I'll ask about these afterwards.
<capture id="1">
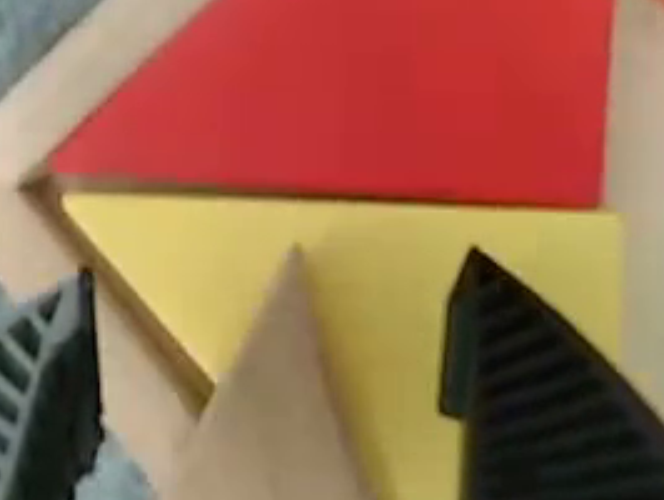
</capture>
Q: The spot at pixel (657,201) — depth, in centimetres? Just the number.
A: 14.3
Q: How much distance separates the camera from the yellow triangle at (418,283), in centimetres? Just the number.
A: 14.1
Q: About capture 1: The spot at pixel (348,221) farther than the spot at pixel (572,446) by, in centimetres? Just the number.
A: 4.2
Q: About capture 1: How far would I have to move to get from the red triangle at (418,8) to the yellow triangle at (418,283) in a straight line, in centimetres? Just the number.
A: 3.4
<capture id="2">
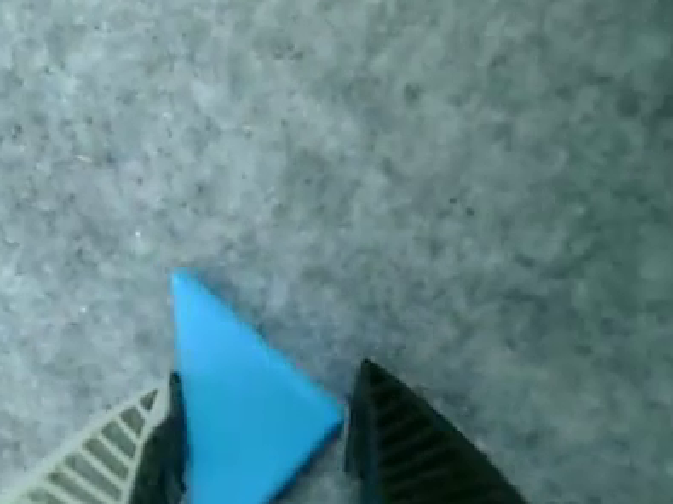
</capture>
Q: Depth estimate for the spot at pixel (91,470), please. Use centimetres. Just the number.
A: 9.8
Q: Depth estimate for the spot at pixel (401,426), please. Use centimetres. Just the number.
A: 11.4
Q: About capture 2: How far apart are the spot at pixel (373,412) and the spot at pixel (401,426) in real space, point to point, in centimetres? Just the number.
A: 0.5
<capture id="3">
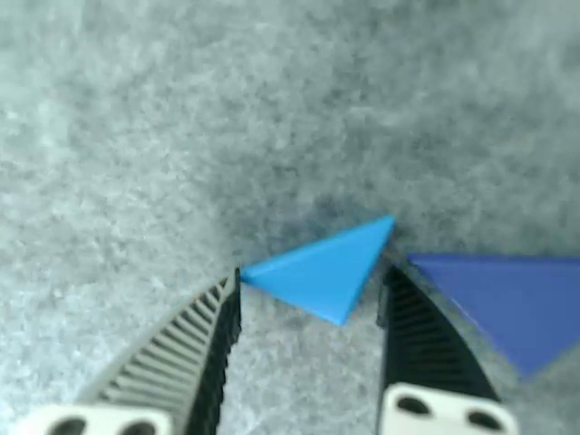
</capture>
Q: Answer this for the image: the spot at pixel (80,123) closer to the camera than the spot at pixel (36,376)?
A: Yep
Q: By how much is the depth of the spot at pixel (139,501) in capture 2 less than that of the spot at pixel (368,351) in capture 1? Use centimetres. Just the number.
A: 4.5
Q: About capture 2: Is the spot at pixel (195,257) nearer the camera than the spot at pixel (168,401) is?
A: Nope
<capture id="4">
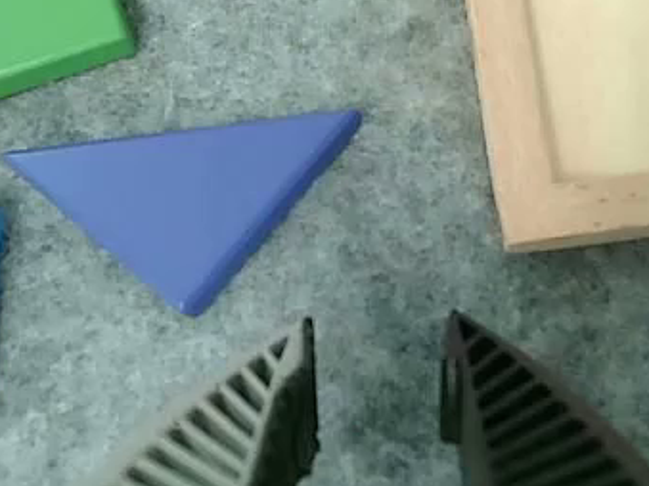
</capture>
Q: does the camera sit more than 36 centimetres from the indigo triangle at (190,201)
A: Nope
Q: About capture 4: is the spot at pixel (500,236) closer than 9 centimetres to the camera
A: Nope
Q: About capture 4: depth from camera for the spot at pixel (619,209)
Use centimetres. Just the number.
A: 14.5
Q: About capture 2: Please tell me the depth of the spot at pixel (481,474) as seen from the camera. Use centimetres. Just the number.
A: 10.3
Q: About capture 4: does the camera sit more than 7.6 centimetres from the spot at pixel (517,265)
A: Yep
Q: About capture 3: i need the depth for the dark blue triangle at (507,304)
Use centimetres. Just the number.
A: 11.5
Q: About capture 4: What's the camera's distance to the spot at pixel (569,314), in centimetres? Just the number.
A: 15.0
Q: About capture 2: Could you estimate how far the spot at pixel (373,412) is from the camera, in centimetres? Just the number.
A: 11.6
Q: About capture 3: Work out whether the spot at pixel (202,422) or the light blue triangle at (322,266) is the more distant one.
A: light blue triangle at (322,266)
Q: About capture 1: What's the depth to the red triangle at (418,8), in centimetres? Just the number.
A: 13.9
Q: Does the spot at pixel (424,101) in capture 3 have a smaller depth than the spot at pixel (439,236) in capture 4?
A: Yep
